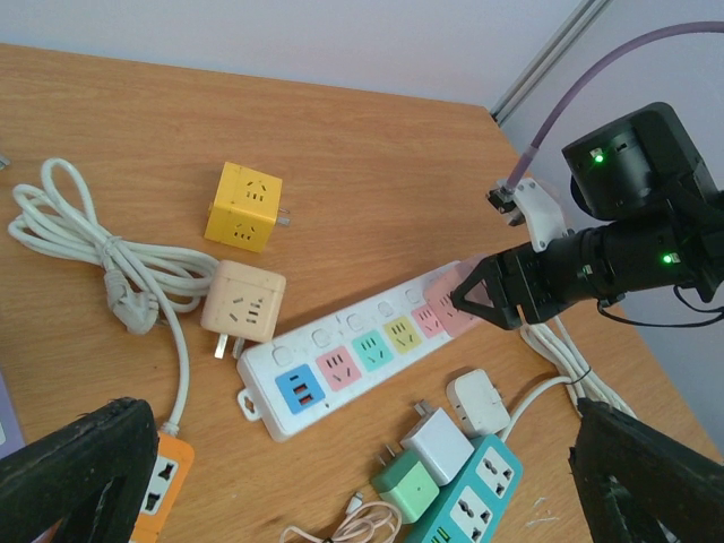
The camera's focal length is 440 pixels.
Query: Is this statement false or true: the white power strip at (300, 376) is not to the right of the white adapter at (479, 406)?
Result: true
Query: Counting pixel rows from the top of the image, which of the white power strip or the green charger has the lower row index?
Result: the white power strip
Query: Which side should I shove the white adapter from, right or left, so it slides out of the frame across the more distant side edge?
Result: right
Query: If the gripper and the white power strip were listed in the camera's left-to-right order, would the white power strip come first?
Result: yes
